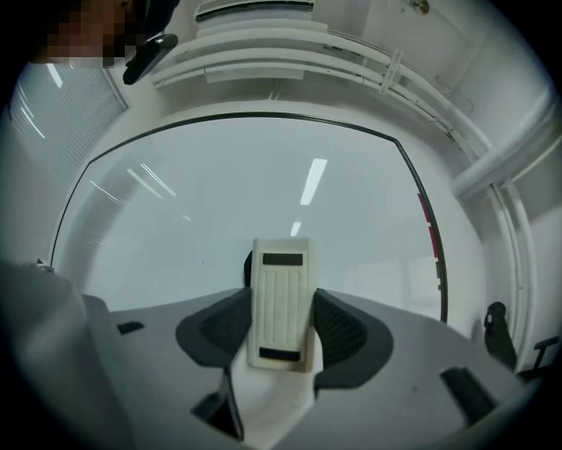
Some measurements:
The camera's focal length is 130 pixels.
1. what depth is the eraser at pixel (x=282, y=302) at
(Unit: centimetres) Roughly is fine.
Looking through the camera, the eraser at pixel (x=282, y=302) is about 9 centimetres away.
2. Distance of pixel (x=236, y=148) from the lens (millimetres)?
The range from the camera to pixel (x=236, y=148) is 197 millimetres.
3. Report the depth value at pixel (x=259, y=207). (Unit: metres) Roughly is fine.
From where the picture was taken, pixel (x=259, y=207) is about 0.16 metres away.
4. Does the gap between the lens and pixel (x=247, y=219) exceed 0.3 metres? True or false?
false
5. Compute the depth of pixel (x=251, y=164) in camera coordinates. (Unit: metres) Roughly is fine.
In this image, the depth of pixel (x=251, y=164) is roughly 0.18 metres.
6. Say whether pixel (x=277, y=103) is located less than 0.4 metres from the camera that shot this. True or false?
false
